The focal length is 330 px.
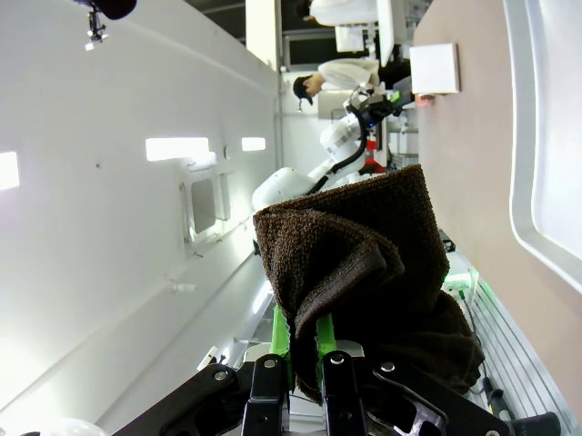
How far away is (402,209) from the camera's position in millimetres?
131

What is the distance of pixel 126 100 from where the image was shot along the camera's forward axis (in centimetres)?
210.5

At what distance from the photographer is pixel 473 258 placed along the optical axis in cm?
56.1

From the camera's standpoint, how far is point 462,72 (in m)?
0.553

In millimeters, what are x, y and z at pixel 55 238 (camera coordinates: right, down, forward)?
(-1382, 75, 1565)

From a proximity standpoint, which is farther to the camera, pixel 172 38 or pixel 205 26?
pixel 205 26

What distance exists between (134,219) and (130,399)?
1.379m

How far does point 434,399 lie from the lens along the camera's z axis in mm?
77

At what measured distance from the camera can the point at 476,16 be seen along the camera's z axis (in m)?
0.424

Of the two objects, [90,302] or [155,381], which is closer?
[90,302]

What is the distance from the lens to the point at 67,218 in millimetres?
1664

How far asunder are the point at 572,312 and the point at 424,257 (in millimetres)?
248

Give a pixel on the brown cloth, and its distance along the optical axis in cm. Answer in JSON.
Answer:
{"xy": [364, 263], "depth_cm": 11.5}

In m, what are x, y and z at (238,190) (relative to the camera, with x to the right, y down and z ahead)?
(-0.698, -0.445, 4.120)

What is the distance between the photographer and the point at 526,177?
1.051ft

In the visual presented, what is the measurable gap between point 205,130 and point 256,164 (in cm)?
148.7

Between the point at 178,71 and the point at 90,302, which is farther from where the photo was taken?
the point at 178,71

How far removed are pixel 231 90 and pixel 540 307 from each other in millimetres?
4070
